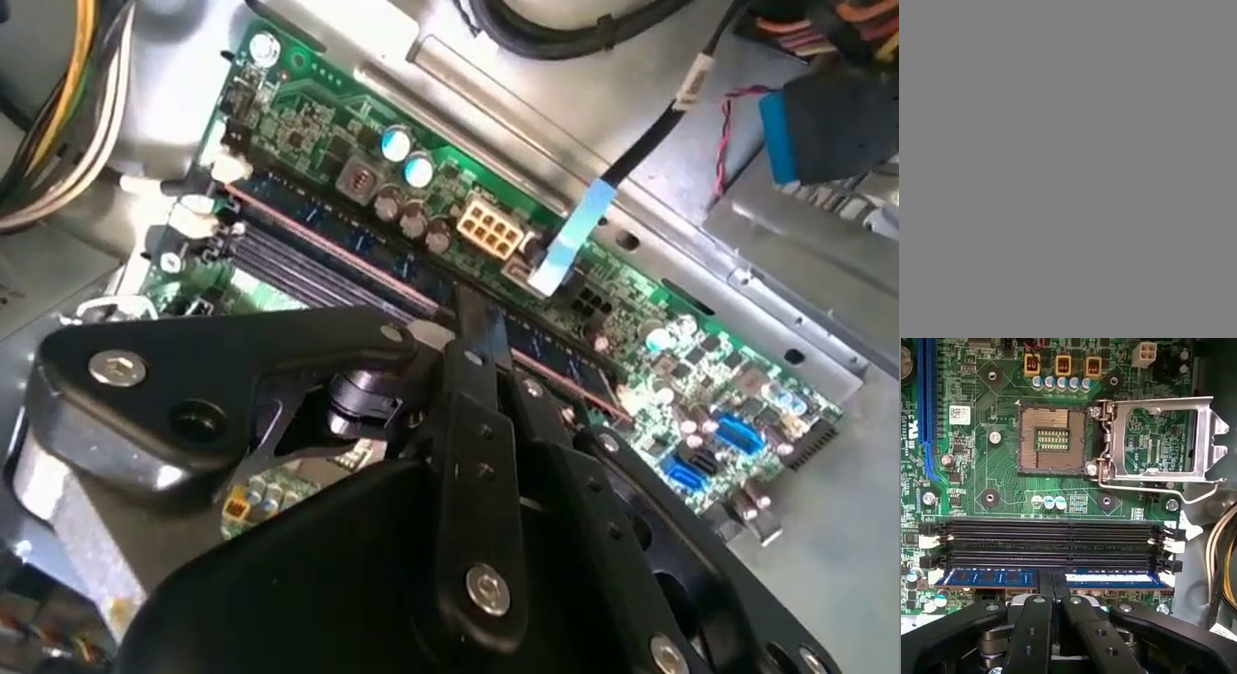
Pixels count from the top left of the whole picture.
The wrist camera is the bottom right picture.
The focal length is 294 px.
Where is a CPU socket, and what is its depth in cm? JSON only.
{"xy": [1052, 437], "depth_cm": 18.4}
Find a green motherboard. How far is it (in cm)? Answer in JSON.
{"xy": [985, 480], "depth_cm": 18.7}
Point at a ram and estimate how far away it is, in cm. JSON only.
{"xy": [989, 578], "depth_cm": 17.6}
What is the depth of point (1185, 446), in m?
0.187
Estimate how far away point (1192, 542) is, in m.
0.204
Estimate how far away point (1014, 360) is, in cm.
17.8
